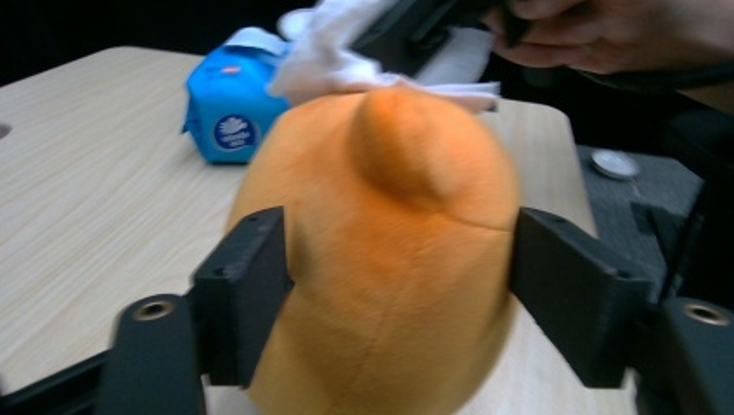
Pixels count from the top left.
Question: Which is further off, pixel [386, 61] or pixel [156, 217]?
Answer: Pixel [156, 217].

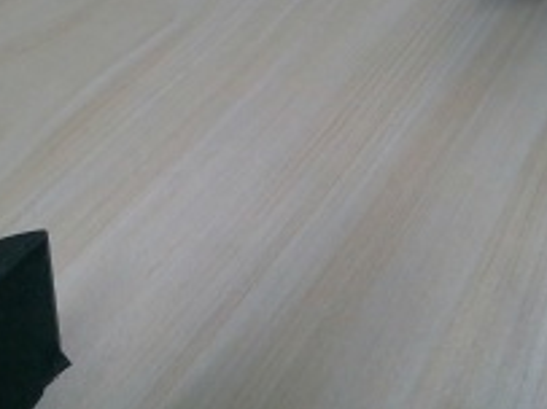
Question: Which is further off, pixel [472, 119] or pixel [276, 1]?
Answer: Pixel [276, 1].

